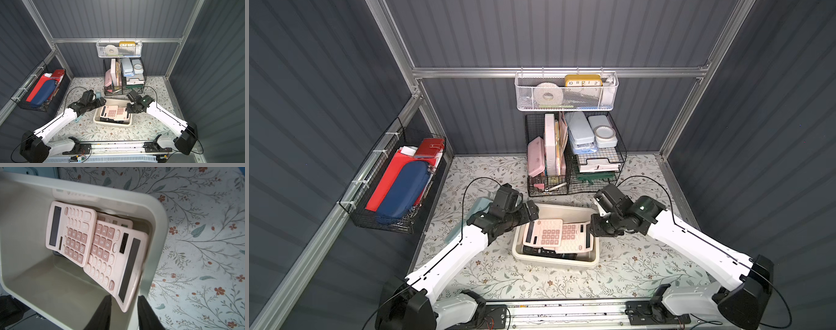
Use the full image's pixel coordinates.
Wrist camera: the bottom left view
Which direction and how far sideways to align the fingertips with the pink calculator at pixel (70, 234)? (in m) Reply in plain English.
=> The lateral move that lines the hand up with the pink calculator at pixel (70, 234) is 0.126m to the left.
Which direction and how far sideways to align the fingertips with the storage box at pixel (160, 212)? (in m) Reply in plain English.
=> The lateral move that lines the hand up with the storage box at pixel (160, 212) is 0.035m to the right.
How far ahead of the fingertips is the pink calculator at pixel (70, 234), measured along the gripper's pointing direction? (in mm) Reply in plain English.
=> The fingertips would come level with the pink calculator at pixel (70, 234) after a forward move of 140mm.
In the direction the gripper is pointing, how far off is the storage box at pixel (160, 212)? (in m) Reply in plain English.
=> To be level with the storage box at pixel (160, 212), the gripper must still advance 0.038m.
